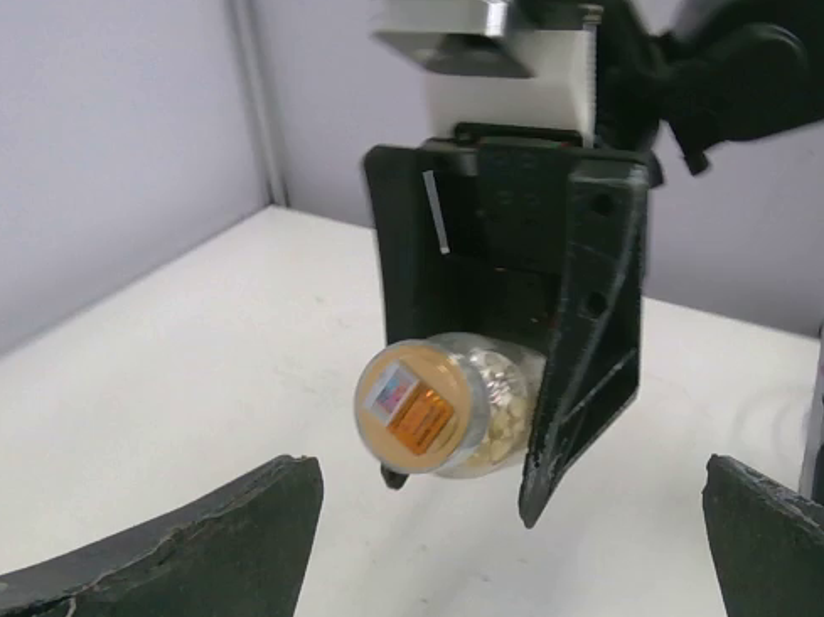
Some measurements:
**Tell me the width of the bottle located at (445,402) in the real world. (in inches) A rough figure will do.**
2 inches

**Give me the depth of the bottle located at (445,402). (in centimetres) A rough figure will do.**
19 centimetres

